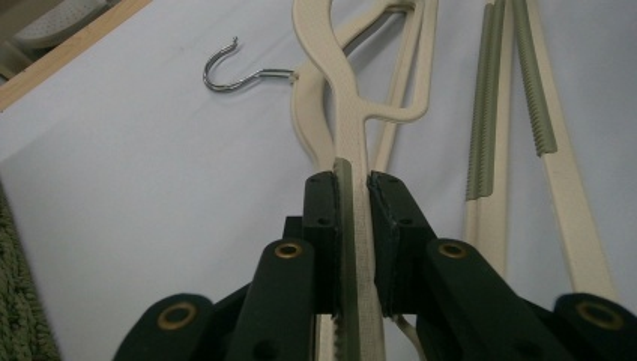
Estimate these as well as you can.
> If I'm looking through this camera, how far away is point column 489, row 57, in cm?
Around 19.7 cm
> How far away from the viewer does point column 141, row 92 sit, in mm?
Around 265 mm
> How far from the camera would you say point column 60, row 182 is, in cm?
Around 23.7 cm
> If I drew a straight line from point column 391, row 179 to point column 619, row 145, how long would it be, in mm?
Around 141 mm
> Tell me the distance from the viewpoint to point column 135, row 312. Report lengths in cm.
Around 17.6 cm
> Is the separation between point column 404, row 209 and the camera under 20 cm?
Yes
